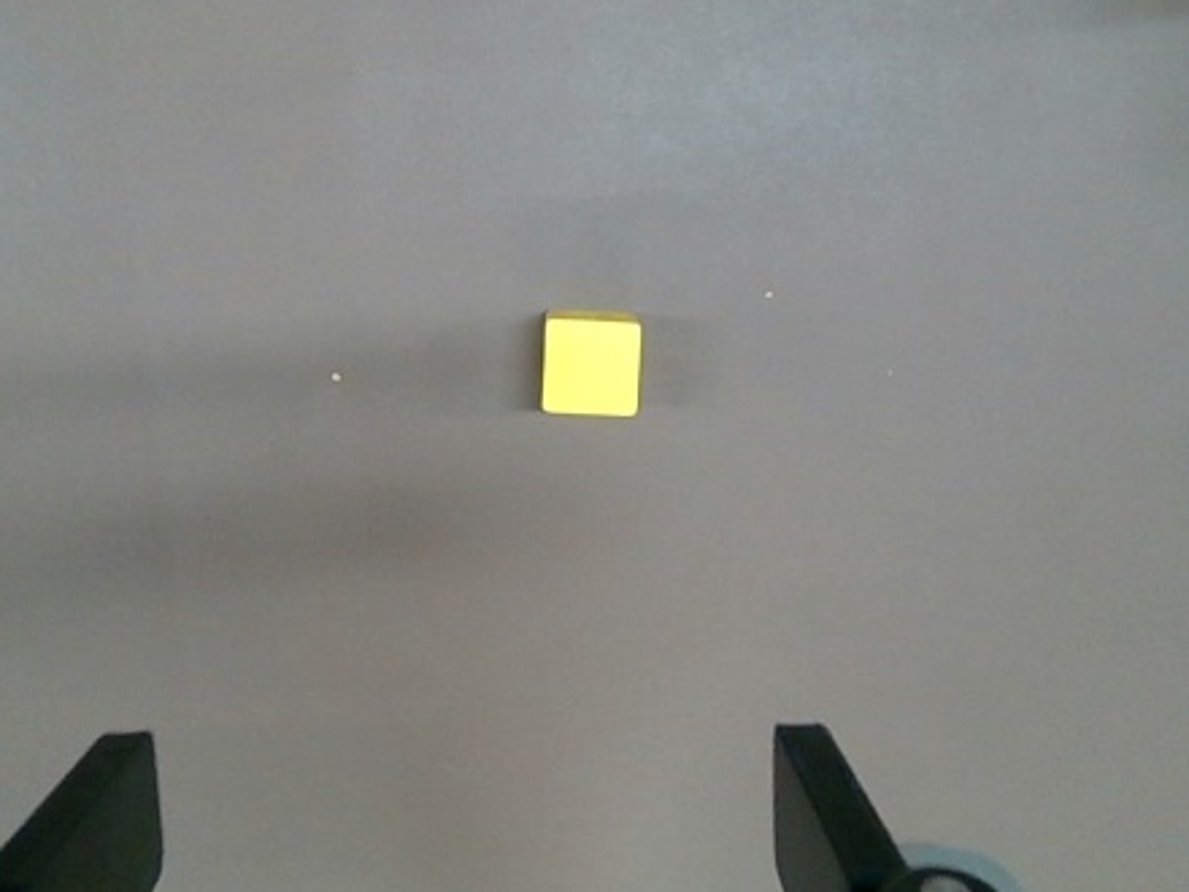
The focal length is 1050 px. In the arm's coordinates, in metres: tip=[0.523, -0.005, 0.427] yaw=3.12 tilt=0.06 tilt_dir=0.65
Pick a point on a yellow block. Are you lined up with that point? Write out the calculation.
Yellow block: pixel (593, 350)
Spot straight below the gripper: (540, 370)
Gap right in the picture: about 0.027 m
Gap up in the picture: about 0.011 m
Picture right, in the arm's axes = (cos(yaw), sin(yaw)) = (cos(3.12), sin(3.12)) = (-1.000, 0.022)
Picture up, in the arm's axes = (-sin(yaw), cos(yaw)) = (-0.022, -1.000)
Move = gap right * picture right + gap up * picture up = 0.027 * (-1.000, 0.022) + 0.011 * (-0.022, -1.000) = (-0.027, -0.010) m
New position = tip + move = (0.523, -0.005) + (-0.027, -0.010) = (0.496, -0.015) m
Distance to move = sqrt((-0.027)^2 + (-0.010)^2) = 0.029 m
Lined up (within 0.02 m)? 0.029 >= 0.02, so no
